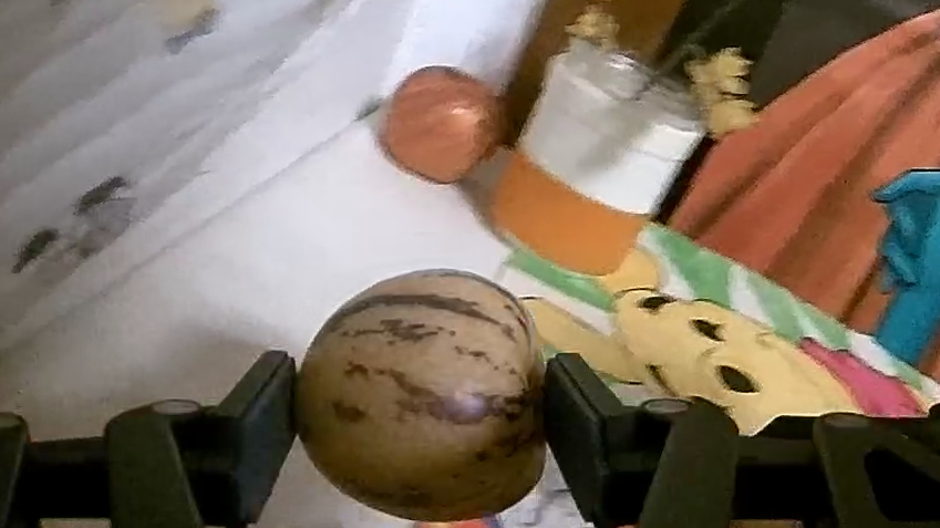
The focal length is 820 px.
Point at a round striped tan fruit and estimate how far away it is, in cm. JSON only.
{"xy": [421, 382], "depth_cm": 13.0}
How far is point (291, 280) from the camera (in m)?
0.312
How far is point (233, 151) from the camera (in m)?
0.320
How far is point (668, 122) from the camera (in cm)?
38.8
